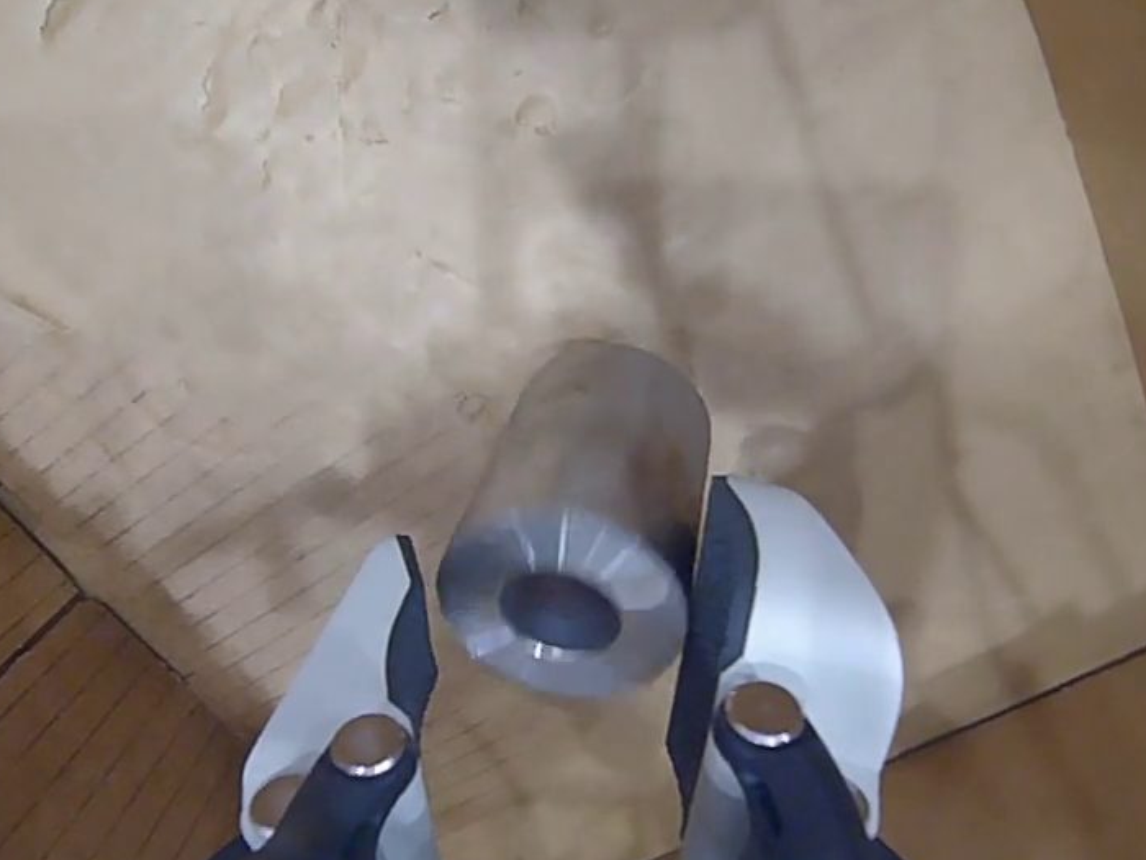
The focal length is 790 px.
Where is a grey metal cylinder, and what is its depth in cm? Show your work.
Pixel: (563, 577)
Endpoints: (486, 471), (692, 568)
Span in pixels = sqrt((692 - 486)^2 + (568 - 471)^2) = 228 px
True span ≈ 3.4 cm
Depth = focal length * true span / span in pixels = 790 * 3.4 / 228 = 11.8 cm
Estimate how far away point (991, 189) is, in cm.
13.4
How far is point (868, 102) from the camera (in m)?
0.128
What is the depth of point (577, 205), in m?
0.138
